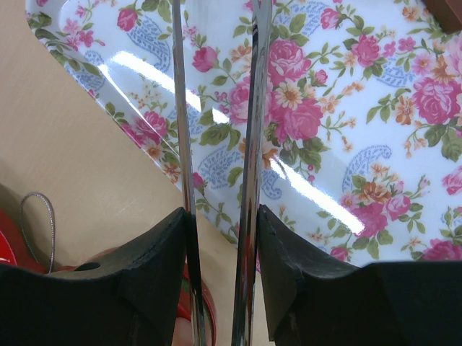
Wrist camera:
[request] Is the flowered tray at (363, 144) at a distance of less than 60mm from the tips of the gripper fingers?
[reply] No.
